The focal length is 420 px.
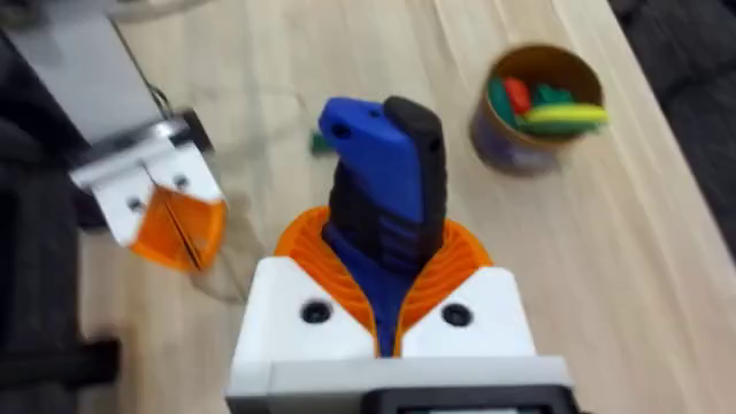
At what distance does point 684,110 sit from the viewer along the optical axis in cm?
158.4

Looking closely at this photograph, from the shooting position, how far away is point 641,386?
0.469 m

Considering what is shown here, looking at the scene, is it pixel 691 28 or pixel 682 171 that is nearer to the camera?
pixel 682 171

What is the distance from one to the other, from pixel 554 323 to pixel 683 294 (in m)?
0.167

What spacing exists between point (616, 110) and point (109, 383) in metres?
0.706

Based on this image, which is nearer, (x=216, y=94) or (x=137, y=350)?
(x=137, y=350)

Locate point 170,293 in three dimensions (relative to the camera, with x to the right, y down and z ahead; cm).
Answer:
(-22.7, 10.4, 47.2)

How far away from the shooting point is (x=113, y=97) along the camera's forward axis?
1.029ft

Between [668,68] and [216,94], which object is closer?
[216,94]

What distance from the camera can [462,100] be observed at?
577mm

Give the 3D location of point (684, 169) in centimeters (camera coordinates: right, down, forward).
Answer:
(41.6, -4.2, 56.0)

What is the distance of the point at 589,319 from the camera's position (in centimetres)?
48.9

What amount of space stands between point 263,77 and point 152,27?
0.182 m

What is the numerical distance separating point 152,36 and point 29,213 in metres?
1.185

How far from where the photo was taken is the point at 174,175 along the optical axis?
331mm

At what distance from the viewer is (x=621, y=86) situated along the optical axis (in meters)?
0.599

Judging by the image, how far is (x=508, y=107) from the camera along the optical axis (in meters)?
0.514
